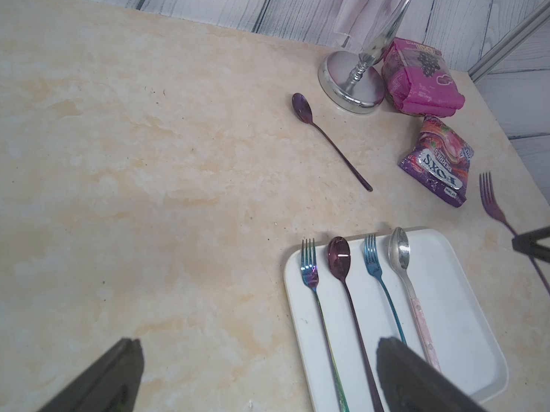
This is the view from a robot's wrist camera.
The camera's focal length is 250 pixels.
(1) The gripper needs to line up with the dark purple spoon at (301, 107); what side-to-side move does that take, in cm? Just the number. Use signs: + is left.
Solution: -9.1
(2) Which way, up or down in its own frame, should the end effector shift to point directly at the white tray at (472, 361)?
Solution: down
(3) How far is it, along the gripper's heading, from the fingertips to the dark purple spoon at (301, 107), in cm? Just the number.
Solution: 38.1
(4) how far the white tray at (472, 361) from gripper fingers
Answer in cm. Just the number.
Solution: 41.9
